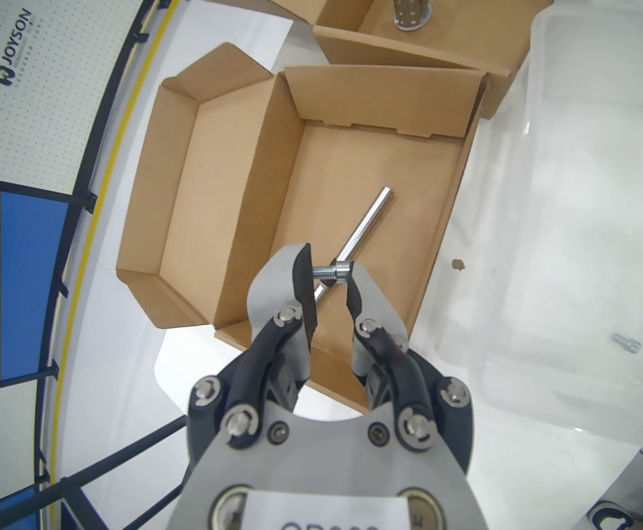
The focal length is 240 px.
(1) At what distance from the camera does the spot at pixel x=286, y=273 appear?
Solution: 0.110 metres
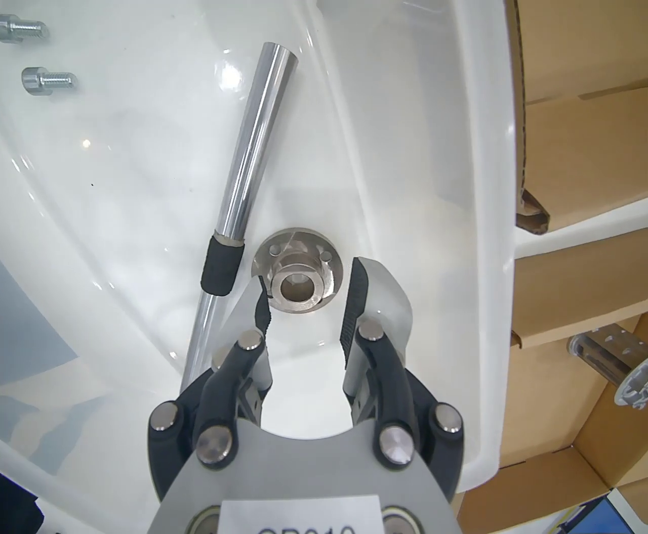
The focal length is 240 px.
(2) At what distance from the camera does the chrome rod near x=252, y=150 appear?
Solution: 0.122 metres
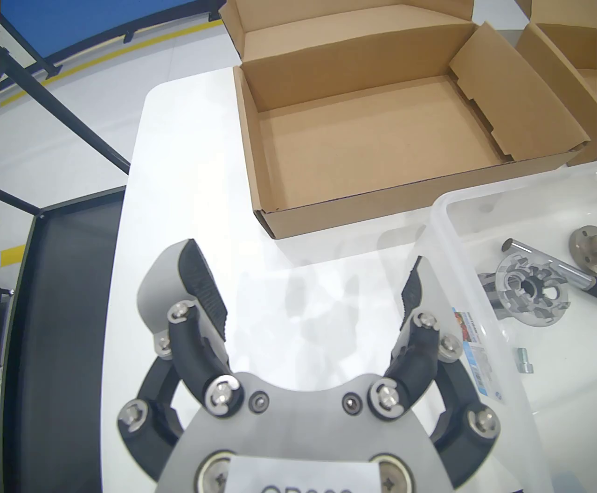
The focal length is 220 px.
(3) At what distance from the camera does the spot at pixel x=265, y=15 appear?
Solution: 0.339 metres
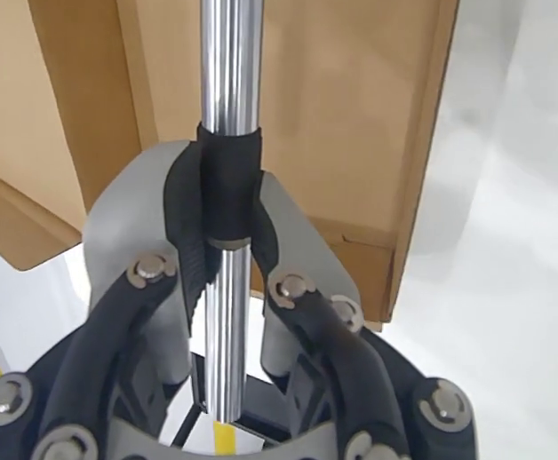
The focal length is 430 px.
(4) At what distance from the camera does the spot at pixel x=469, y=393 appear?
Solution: 0.369 metres
